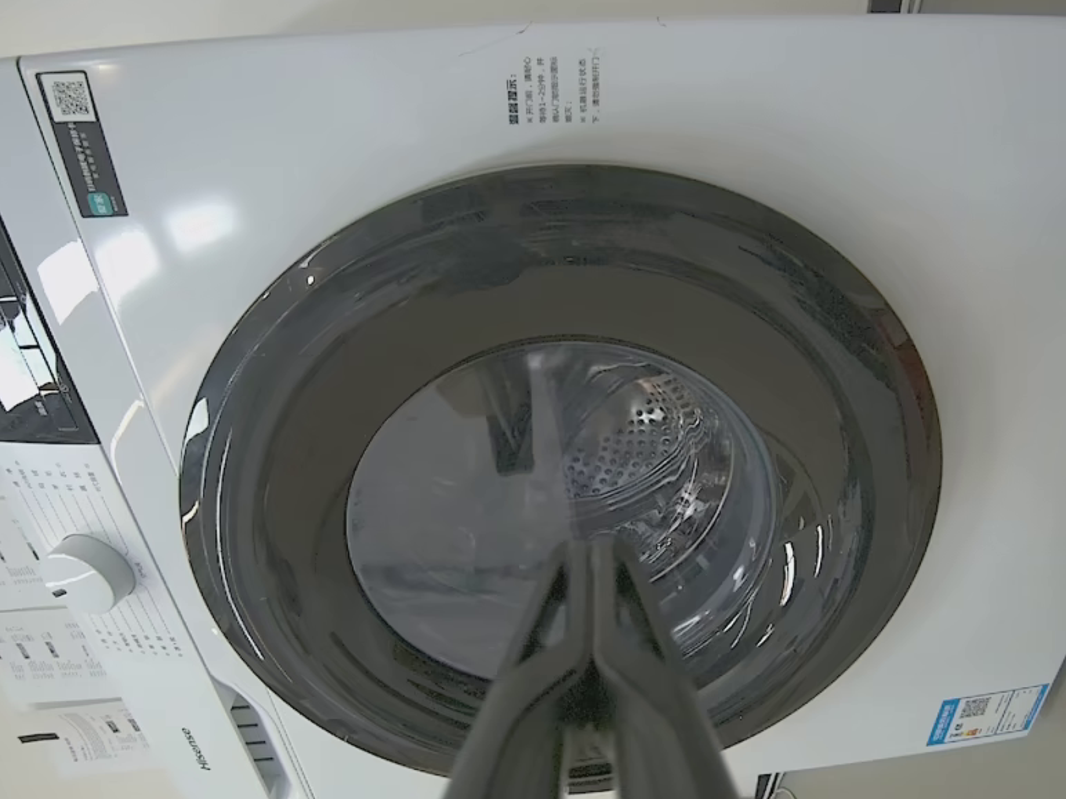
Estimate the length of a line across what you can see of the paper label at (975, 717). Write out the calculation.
True size ≈ 9.6 cm
Endpoints: (933, 724), (1038, 707)
Size in the image = √((1038 − 933)² + (724 − 707)²) = 106 px
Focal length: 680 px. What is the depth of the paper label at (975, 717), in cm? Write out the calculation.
Distance from the camera = focal length × true size ÷ size in the image = 680 × 9.6 ÷ 106 = 61.6 cm
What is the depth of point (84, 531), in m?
0.45
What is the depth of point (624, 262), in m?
0.34
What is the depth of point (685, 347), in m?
0.37
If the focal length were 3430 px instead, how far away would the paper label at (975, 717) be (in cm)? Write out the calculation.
Distance from the camera = focal length × true size ÷ size in the image = 3430 × 9.6 ÷ 106 = 310.6 cm
